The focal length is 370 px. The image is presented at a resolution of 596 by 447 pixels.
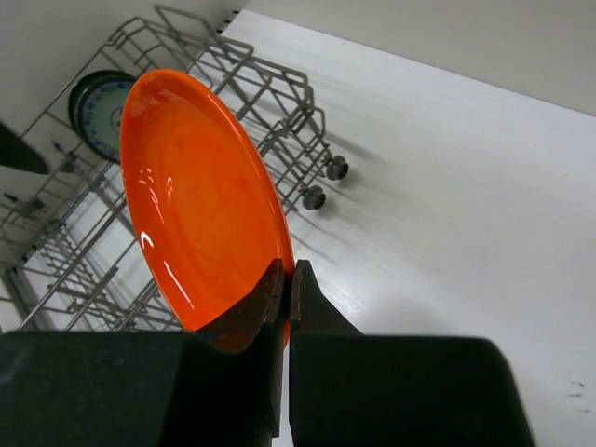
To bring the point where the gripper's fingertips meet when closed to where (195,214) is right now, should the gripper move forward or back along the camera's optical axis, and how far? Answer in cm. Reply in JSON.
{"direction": "forward", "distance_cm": 5.5}

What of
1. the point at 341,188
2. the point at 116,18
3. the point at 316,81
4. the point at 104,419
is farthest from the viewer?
the point at 116,18

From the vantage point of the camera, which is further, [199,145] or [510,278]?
[510,278]

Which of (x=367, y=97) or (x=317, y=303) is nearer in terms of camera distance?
(x=317, y=303)

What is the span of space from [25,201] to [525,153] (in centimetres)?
83.4

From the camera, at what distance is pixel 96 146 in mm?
627

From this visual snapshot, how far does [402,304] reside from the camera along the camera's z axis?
432 millimetres

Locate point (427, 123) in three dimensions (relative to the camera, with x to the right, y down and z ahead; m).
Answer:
(0.171, -0.137, 0.513)

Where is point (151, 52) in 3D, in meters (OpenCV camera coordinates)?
(-0.304, -0.330, 0.709)

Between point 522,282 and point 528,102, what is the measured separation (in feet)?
0.786

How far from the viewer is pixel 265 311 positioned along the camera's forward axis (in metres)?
0.091

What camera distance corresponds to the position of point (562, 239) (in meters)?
0.399

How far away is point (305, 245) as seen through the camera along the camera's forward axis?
1.665 ft

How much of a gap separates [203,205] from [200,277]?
4.7 centimetres

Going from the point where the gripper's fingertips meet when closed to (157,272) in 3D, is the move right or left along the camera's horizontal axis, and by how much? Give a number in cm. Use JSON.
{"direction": "left", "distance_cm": 8.8}

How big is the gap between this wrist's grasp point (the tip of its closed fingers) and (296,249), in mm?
362

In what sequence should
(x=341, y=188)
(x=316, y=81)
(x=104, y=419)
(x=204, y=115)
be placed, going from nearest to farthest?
(x=104, y=419) < (x=204, y=115) < (x=341, y=188) < (x=316, y=81)

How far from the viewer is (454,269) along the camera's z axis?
427 mm

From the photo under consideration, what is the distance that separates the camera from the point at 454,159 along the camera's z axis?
1.570ft

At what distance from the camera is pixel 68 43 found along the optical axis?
0.632 m

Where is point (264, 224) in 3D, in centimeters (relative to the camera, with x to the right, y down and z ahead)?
(-1.9, 0.2, 16.7)

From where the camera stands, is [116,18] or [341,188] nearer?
[341,188]

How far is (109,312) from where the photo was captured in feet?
1.870

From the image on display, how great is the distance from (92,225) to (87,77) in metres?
0.260

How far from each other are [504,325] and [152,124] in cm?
38.8

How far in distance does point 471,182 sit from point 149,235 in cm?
38.8

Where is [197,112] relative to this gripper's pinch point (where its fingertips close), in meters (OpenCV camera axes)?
(-0.045, -0.070, 0.021)
